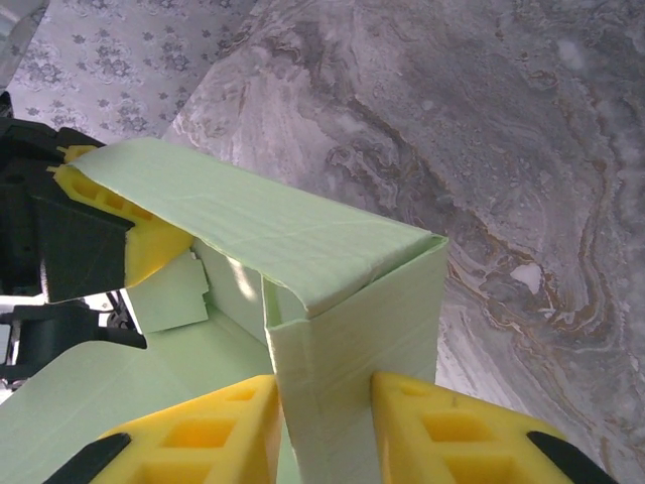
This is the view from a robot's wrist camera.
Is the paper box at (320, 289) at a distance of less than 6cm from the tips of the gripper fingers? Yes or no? yes
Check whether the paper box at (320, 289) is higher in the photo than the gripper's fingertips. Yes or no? yes
